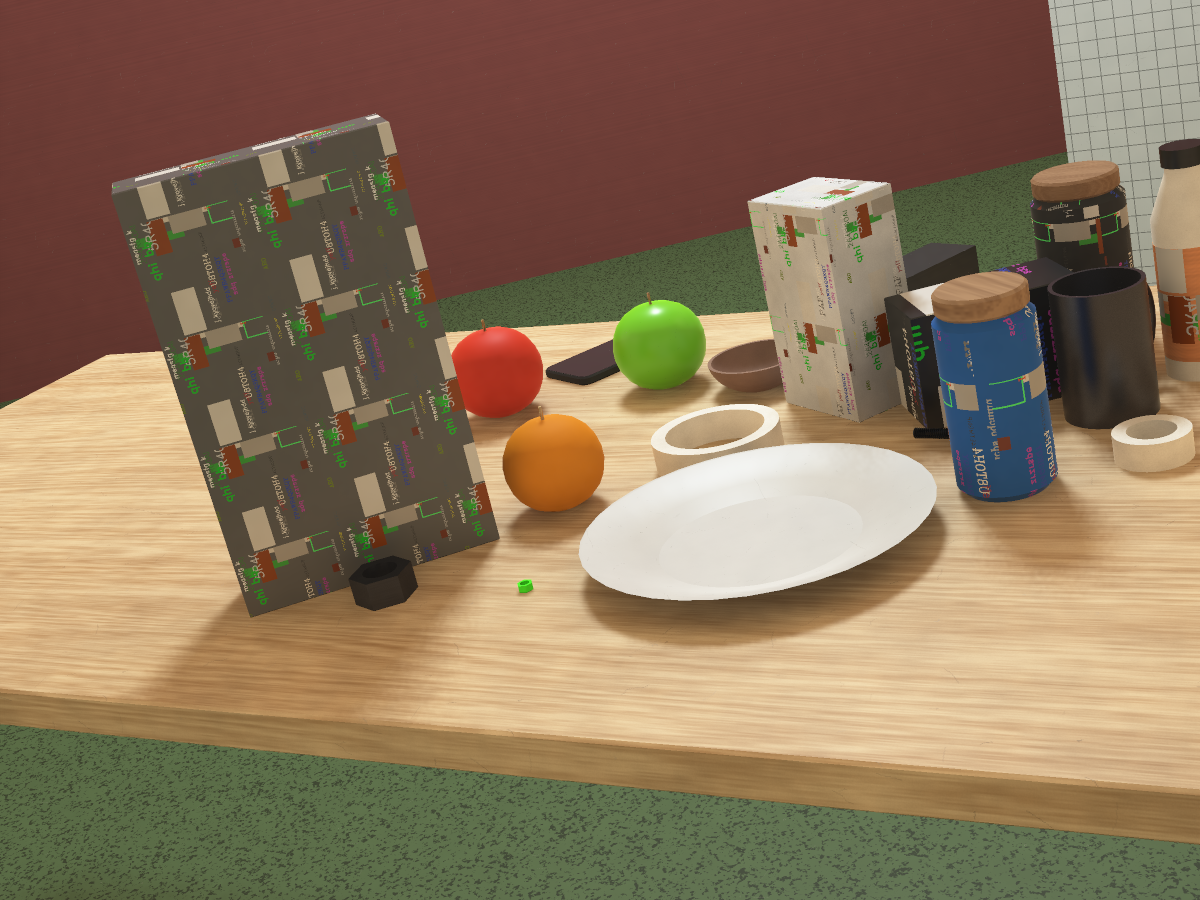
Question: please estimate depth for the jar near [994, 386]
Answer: roughly 1024 millimetres

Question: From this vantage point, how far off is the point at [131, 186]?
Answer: roughly 1067 millimetres

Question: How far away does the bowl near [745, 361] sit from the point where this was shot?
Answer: roughly 1405 millimetres

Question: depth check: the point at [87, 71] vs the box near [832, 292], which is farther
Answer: the point at [87, 71]

